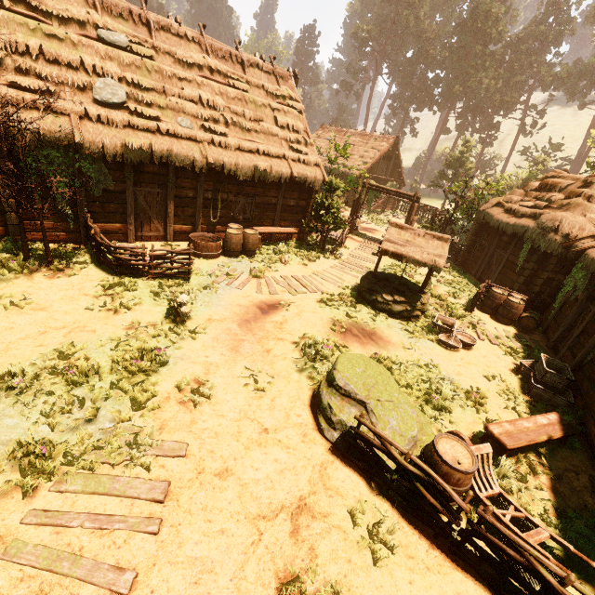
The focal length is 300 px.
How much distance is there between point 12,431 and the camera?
14.2ft

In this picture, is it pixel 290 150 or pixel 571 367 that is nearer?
pixel 571 367

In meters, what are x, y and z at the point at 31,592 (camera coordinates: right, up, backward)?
(-2.77, -3.07, -3.10)

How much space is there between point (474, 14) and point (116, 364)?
6451cm

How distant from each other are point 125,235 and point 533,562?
13.2 m

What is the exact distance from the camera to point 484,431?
646 cm

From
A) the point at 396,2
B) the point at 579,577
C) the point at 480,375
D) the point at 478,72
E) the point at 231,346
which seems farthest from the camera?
the point at 396,2

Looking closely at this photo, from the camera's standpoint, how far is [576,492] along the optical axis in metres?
5.55

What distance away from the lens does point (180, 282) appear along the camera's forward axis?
9.39 meters

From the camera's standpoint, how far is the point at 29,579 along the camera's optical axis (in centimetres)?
318

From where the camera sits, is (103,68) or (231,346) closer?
(231,346)

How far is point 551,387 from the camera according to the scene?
26.9 ft

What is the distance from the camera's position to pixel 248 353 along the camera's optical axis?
722 centimetres

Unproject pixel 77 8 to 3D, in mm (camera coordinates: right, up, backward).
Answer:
(-7241, 9506, -9797)

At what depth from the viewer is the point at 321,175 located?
15.0 m

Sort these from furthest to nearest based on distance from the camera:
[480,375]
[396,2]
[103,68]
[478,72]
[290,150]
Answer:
[396,2] → [478,72] → [290,150] → [103,68] → [480,375]

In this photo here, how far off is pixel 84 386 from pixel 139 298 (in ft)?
10.3

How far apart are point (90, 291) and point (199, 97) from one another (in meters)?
8.95

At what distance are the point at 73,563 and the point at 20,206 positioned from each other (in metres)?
8.54

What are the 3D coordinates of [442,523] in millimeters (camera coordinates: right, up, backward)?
(2016, -3157, -4148)

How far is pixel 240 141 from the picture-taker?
482 inches

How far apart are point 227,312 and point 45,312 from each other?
4.23 meters
